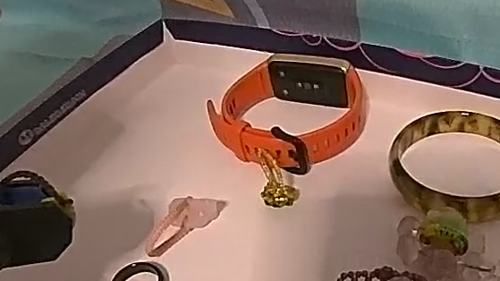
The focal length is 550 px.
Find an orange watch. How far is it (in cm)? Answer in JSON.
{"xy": [292, 80], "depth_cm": 26.4}
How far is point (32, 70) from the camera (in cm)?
35.5
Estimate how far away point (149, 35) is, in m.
0.30
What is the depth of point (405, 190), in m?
0.21
